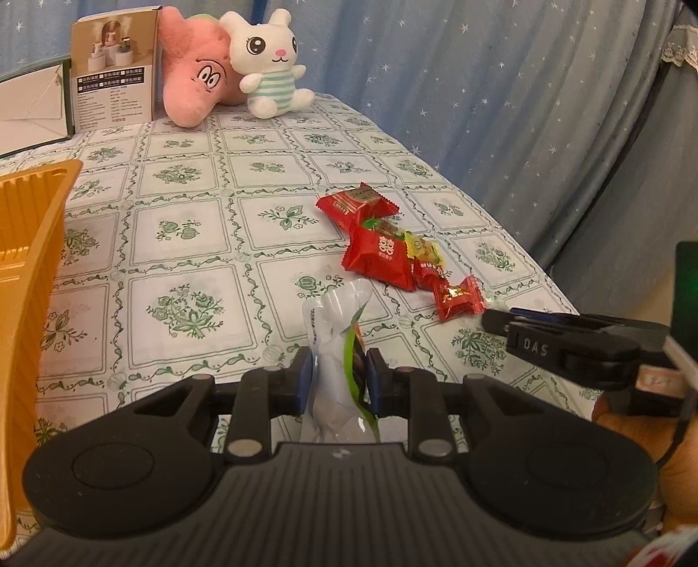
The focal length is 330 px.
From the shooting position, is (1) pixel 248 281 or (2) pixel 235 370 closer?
(2) pixel 235 370

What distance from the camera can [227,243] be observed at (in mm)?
255

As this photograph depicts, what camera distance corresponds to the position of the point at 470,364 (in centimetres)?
22.4

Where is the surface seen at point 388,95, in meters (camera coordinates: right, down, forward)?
(0.124, -0.466, 0.744)

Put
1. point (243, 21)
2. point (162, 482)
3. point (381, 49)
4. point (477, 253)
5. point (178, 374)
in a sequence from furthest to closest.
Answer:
point (381, 49)
point (243, 21)
point (477, 253)
point (178, 374)
point (162, 482)

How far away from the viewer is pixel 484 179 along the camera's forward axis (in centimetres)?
100.6

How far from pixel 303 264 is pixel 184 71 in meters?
0.374

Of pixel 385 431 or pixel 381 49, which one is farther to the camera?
pixel 381 49

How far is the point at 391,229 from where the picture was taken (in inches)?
11.69

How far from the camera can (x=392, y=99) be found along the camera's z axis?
0.753 m

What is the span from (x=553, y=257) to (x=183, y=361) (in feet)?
4.388

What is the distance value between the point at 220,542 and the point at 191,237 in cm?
25.1

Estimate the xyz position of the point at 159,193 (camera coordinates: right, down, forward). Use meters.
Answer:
(-0.177, -0.081, 0.277)

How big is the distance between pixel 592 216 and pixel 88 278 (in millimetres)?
1345

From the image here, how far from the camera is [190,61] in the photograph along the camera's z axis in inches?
14.65

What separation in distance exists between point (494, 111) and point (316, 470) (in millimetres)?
1031

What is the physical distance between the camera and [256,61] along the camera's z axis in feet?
1.277

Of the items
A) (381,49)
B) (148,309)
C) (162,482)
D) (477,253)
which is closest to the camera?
(162,482)

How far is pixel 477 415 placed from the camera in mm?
76

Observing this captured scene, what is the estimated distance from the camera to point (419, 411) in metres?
0.076

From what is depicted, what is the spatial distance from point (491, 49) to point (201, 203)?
0.826m

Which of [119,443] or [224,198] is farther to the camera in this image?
[224,198]

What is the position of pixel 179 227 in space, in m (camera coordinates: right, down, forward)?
(-0.139, -0.042, 0.254)
